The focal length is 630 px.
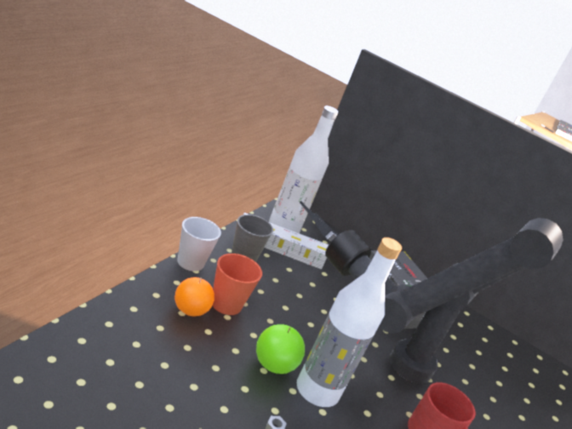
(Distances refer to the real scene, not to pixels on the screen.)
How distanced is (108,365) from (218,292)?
23.9cm

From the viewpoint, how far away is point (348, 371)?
986 mm

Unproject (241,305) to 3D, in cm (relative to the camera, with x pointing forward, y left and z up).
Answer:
(112.8, 7.9, -16.1)

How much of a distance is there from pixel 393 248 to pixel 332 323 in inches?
6.14

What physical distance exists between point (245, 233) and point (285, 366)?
1.020 ft

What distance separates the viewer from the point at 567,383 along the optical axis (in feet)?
4.295

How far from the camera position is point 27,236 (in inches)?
99.68

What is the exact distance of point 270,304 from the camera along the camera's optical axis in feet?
3.934

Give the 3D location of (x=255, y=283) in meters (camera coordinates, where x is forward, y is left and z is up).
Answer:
(1.105, 0.053, -0.121)

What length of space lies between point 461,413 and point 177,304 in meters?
0.507

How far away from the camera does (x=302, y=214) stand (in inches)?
55.66

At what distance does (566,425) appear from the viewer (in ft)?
3.905

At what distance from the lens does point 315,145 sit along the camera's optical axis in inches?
52.74

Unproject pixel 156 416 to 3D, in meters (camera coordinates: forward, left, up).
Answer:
(0.894, 0.183, -0.285)

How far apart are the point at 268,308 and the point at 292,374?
0.162m

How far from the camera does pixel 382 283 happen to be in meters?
0.927

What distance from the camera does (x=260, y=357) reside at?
1.025 m

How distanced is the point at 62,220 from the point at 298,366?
1.899m
